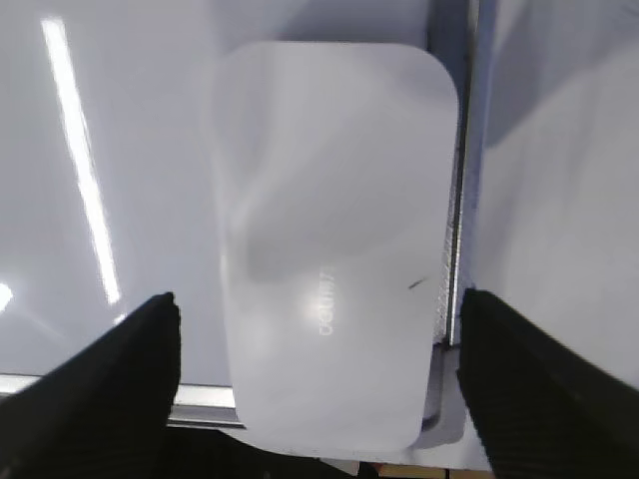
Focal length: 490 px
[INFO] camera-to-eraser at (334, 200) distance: 0.124 metres
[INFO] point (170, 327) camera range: 0.109 metres
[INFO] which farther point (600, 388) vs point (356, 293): Point (356, 293)
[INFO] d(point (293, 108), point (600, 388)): 0.085 metres
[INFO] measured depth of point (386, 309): 0.135 metres
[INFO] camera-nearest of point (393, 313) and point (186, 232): Point (393, 313)
